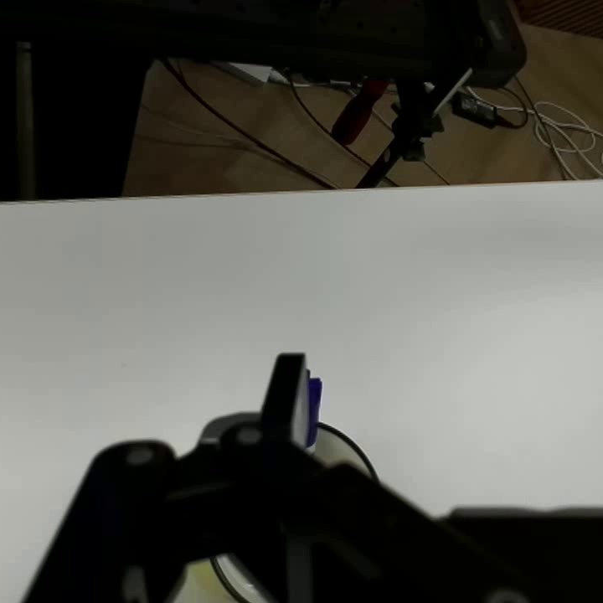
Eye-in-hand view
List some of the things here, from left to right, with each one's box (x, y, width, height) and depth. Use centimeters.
- red screwdriver: [331, 79, 58, 67], 61.9 cm
- black power adapter: [451, 91, 77, 38], 175.7 cm

